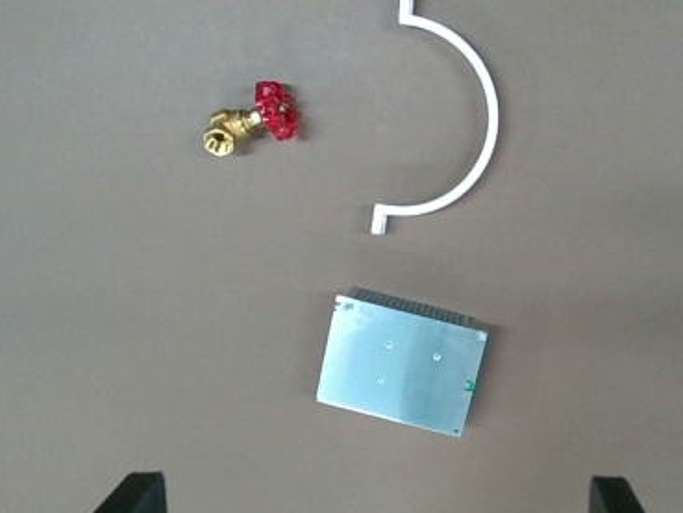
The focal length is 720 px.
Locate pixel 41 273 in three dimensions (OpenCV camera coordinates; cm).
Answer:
(-27.6, 1.5, 69.9)

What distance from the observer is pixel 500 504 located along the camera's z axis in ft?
2.135

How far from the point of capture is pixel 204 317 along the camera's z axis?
0.676 metres

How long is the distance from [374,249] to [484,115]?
0.487ft

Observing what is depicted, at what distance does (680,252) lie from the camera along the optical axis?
0.576 meters

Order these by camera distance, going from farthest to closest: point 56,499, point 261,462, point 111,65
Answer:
point 56,499
point 261,462
point 111,65

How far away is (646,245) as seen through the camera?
581 mm

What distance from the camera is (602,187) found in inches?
22.81

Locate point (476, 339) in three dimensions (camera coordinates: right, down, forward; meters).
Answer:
(0.113, 0.069, 0.591)

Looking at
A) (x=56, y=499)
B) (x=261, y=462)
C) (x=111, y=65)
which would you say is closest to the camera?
(x=111, y=65)

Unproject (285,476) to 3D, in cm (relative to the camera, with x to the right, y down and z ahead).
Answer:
(-5.1, 20.8, 68.9)

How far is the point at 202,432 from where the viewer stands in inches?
27.50

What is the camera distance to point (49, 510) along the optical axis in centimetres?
74.9

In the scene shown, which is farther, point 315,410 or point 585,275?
point 315,410

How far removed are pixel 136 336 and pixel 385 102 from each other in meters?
0.318

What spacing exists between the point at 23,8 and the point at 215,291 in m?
0.297

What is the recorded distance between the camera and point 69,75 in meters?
0.655

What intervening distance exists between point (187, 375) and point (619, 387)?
39.4 cm

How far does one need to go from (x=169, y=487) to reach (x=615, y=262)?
47.1 cm

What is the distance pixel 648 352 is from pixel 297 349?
1.025 feet

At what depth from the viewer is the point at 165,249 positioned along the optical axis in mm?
670

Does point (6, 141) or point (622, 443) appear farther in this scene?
point (6, 141)

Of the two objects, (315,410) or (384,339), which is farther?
(315,410)
